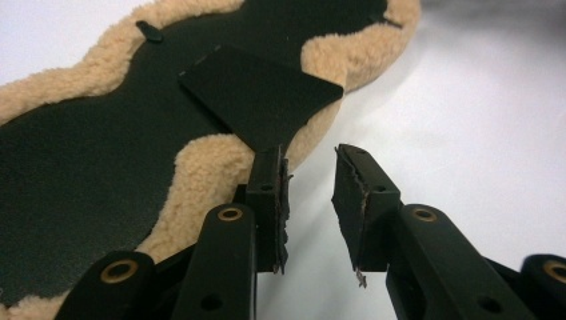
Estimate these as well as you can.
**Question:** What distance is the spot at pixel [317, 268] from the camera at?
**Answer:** 13 cm

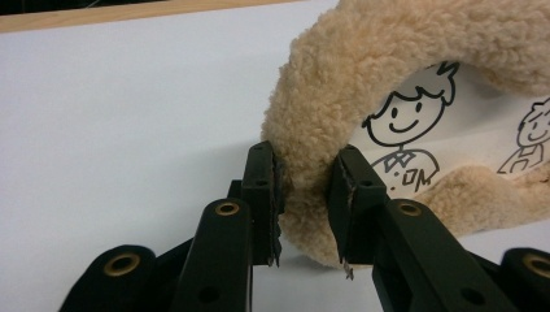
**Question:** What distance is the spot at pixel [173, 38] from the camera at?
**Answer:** 29 cm

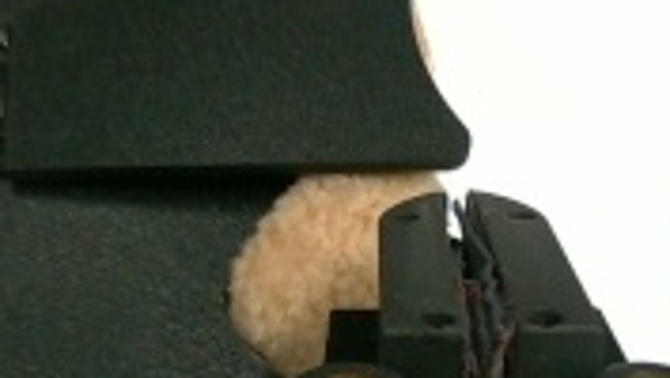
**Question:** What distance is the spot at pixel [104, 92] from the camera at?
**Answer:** 13 cm

